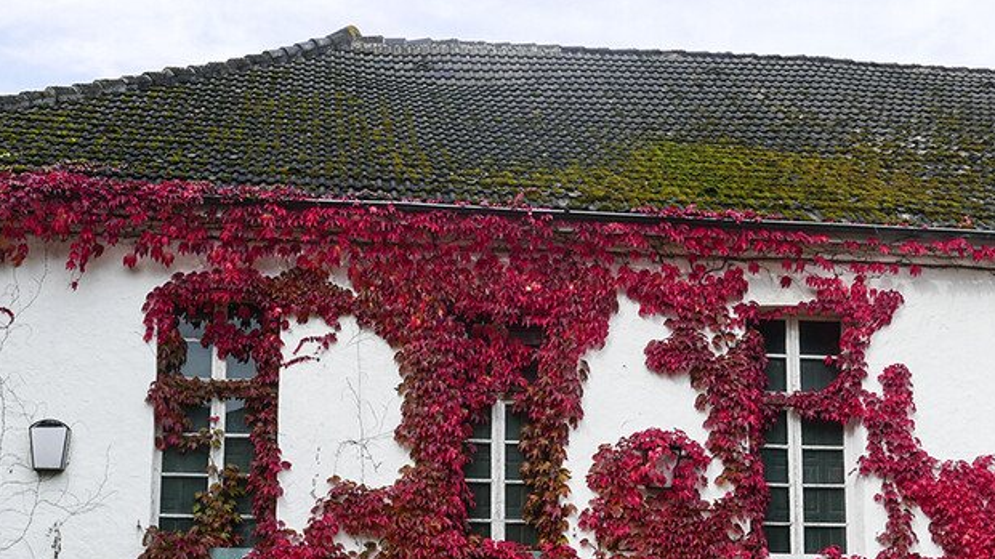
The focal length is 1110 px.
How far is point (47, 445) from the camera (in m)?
8.180
